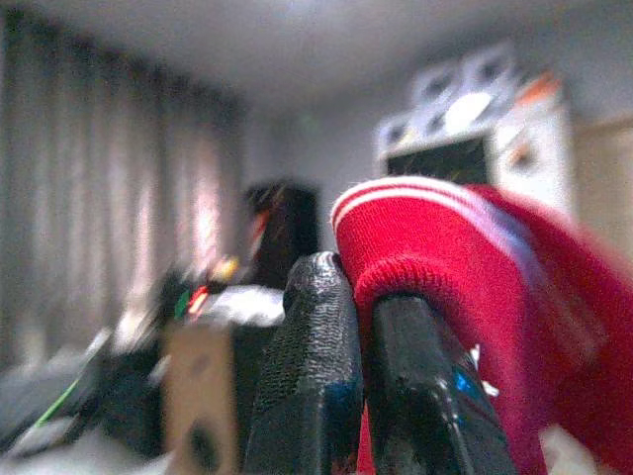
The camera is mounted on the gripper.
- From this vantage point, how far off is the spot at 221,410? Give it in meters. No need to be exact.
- 0.83 m.
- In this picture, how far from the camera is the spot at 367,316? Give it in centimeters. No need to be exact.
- 7 cm.
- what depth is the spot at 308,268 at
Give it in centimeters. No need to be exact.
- 8 cm.
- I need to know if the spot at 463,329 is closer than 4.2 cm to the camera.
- No.
